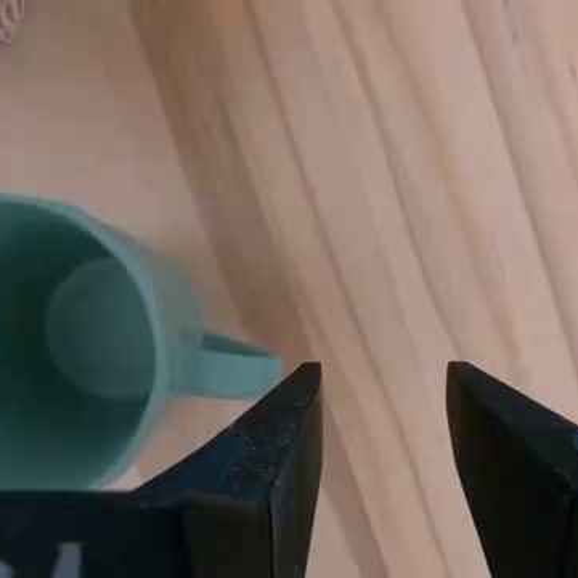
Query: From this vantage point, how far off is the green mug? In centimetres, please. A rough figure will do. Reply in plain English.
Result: The camera sees the green mug at a depth of 21 cm.
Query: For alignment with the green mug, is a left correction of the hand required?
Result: yes
